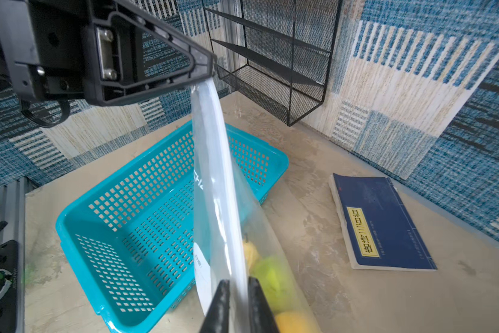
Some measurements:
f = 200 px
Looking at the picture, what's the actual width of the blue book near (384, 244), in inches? About 5.4 in
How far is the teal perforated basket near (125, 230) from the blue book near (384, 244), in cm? About 49.9 cm
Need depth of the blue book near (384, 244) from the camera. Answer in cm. About 35.4 cm
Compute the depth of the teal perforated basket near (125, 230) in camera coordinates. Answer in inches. About 16.7 in
